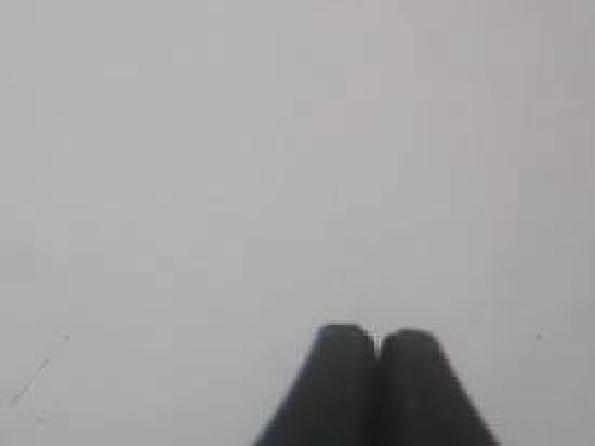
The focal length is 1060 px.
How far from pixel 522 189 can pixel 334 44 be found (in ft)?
0.468

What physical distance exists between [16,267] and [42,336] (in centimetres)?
4.1

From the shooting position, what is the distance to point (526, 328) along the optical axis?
500 mm

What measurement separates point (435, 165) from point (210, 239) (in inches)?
4.91

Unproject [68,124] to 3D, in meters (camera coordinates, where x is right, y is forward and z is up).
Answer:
(-0.120, 0.569, 0.052)

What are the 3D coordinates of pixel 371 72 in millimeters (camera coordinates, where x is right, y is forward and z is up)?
(41, 598, 85)

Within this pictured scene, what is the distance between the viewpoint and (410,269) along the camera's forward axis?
20.38 inches

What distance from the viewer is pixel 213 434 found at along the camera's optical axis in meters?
0.467

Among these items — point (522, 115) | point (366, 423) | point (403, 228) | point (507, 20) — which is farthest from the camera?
point (507, 20)

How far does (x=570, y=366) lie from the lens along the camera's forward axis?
488 mm

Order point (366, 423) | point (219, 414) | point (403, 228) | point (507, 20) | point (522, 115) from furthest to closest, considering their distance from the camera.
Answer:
point (507, 20)
point (522, 115)
point (403, 228)
point (219, 414)
point (366, 423)

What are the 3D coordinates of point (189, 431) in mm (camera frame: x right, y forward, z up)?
(-45, 467, -88)

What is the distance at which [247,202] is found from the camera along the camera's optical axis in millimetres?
540

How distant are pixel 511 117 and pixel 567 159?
0.040m

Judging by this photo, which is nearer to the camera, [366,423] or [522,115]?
[366,423]

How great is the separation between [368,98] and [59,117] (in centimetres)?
16.5

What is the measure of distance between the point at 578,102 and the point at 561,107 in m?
0.011

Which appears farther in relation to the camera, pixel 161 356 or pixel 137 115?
pixel 137 115

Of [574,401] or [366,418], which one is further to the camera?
[574,401]

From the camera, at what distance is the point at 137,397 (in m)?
0.476

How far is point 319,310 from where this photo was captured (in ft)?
1.652

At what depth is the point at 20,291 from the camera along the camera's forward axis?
1.662 feet

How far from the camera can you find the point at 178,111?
57.6cm
